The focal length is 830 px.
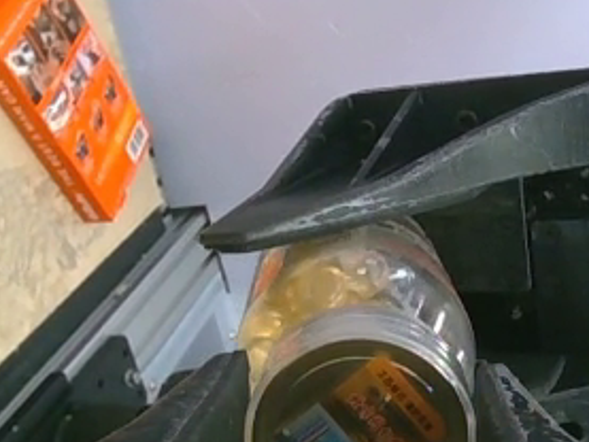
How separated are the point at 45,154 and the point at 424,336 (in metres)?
0.506

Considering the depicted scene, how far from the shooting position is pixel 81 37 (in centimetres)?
62.3

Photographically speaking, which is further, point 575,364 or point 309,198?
point 575,364

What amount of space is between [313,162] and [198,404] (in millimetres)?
101

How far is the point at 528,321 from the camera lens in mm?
234

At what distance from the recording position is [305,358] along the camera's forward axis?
0.445 ft

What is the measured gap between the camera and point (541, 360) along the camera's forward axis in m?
0.222

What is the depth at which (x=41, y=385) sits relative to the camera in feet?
1.942

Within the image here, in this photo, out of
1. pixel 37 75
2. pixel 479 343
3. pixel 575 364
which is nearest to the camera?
pixel 575 364

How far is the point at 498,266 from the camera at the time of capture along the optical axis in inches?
9.07

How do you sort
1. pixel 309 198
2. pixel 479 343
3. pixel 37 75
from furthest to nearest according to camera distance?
pixel 37 75
pixel 479 343
pixel 309 198

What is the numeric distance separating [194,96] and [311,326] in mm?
654

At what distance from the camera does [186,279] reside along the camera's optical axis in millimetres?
797

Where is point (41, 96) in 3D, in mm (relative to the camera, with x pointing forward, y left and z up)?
(576, 166, 82)

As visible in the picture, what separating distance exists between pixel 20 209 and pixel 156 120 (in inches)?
9.26

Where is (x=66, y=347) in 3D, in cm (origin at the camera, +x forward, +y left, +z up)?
(62.2, 16.2, -9.1)

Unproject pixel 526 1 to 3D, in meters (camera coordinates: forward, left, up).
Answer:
(0.659, -0.189, 0.180)

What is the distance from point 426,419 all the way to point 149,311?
61.4 centimetres

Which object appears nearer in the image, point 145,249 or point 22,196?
point 22,196

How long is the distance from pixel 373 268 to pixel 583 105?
0.073m

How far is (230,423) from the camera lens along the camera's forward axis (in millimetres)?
133

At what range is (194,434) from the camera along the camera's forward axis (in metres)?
0.113
